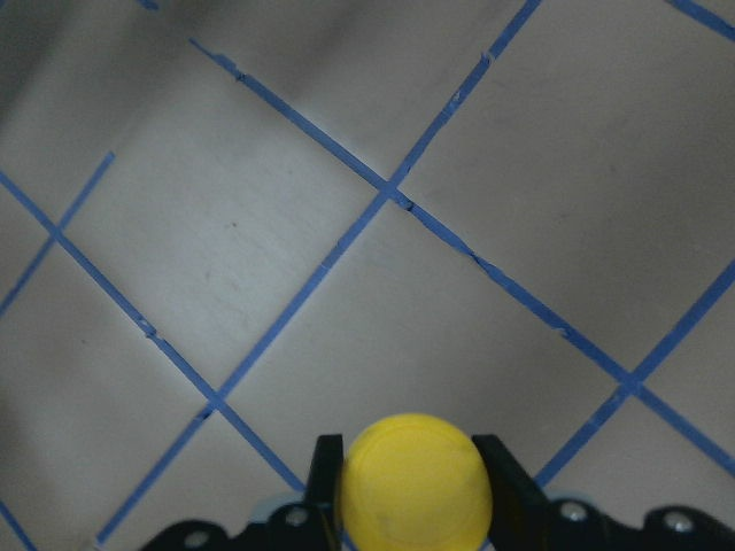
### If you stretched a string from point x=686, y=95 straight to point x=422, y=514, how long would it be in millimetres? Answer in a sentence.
It comes to 388 millimeters.

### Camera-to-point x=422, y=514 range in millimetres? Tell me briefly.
133 millimeters or so.

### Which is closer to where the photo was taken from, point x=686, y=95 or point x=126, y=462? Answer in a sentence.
Pretty sure it's point x=686, y=95.

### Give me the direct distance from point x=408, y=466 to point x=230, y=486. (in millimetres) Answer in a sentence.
That's roughly 385 millimeters.

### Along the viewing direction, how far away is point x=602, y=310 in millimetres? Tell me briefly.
Around 398 millimeters.

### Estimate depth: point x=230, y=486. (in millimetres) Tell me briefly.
Maybe 473 millimeters.

